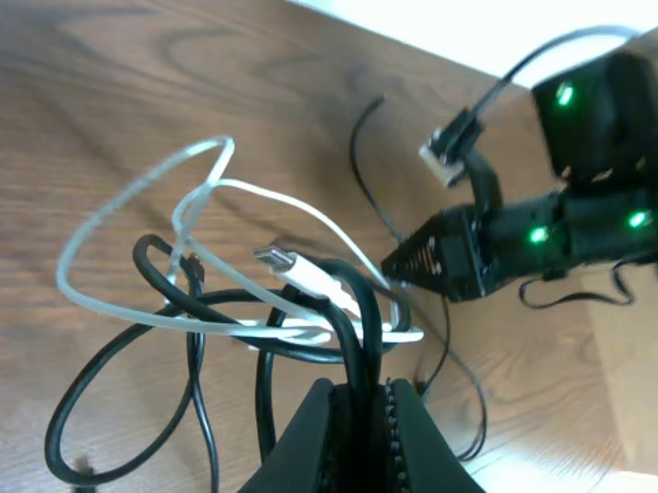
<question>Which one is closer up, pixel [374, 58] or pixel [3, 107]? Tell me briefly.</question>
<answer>Closer: pixel [3, 107]</answer>
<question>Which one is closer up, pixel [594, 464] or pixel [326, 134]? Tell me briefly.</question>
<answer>Closer: pixel [326, 134]</answer>
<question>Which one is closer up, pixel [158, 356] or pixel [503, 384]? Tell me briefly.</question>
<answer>Closer: pixel [158, 356]</answer>
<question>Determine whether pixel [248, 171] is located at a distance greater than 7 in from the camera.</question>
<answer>yes</answer>
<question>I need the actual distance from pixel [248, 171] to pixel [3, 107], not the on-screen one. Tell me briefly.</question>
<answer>Roughly 7.7 in in a straight line.</answer>
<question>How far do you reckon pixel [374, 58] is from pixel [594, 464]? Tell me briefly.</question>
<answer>Just about 31.3 in.</answer>
